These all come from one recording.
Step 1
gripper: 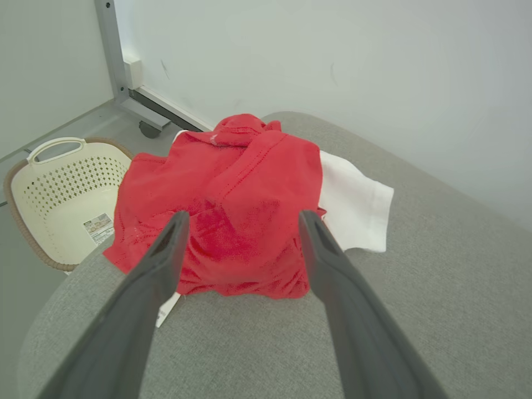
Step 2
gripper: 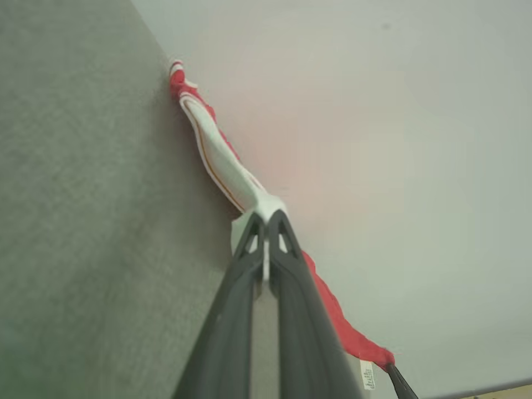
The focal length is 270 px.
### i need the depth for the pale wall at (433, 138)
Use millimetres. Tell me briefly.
462 mm.

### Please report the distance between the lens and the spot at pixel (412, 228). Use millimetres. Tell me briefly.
Its depth is about 555 mm.

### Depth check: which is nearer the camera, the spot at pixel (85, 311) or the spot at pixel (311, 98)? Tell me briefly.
That's the spot at pixel (85, 311).

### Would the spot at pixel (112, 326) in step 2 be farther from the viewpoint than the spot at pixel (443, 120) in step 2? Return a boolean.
False

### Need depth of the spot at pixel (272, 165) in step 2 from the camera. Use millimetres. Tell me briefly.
It's 496 mm away.

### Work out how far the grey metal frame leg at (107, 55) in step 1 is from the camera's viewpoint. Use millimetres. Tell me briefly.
About 682 mm from the camera.

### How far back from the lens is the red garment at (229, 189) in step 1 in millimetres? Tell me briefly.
195 mm.

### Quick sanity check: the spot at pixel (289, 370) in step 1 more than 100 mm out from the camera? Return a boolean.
True

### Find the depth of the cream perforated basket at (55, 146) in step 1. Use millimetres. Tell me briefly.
I'd say 571 mm.

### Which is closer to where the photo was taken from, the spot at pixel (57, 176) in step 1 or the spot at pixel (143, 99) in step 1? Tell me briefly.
That would be the spot at pixel (57, 176) in step 1.

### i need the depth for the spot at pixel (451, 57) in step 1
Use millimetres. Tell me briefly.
Looks like 459 mm.

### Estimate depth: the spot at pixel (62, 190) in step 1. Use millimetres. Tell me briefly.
I'd estimate 586 mm.

